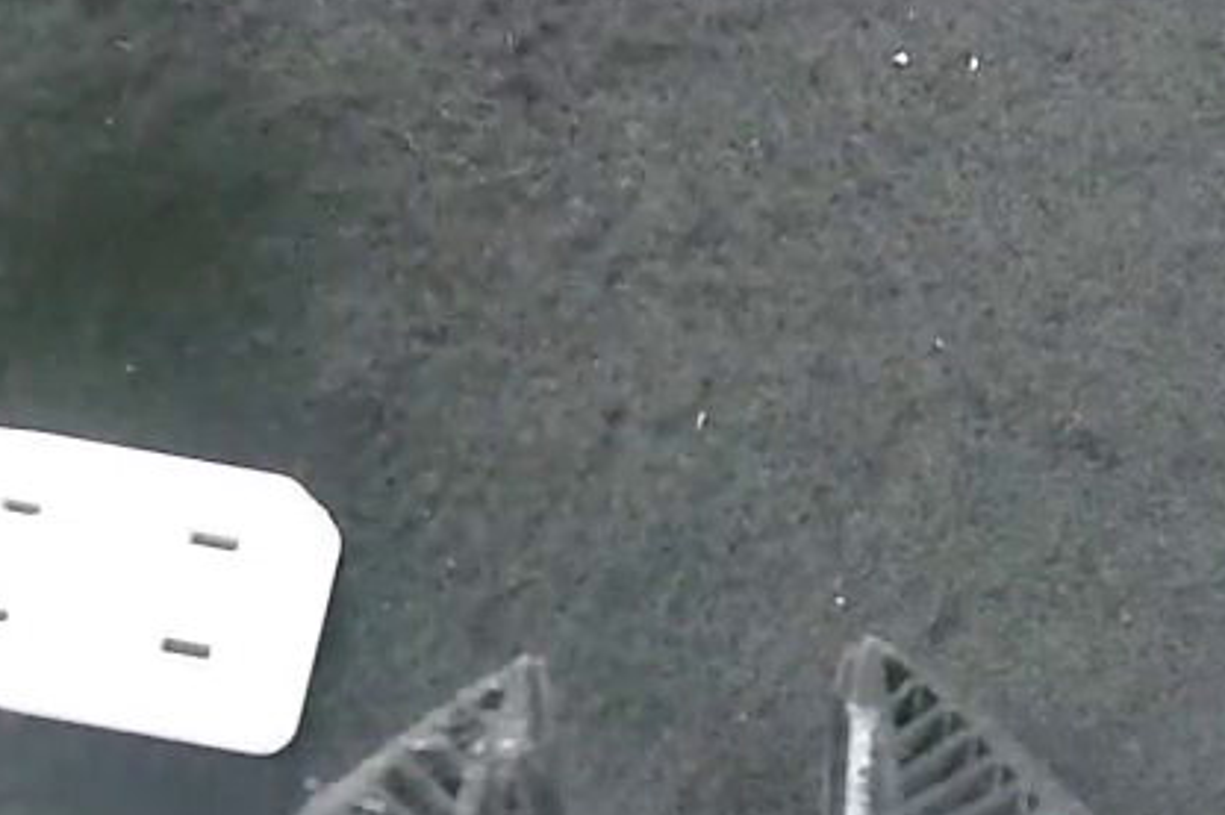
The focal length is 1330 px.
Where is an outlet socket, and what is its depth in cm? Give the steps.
Pixel: (78, 586)
Opposite edges: (14, 710), (64, 437)
Apparent size = sqrt((64 - 14)^2 + (710 - 437)^2) = 278 px
Actual size ≈ 3.0 cm
Depth = focal length * actual size / apparent size = 1330 * 3.0 / 278 = 14.4 cm
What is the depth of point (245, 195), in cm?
17.4
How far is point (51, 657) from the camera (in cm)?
14.3
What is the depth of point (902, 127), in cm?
18.3
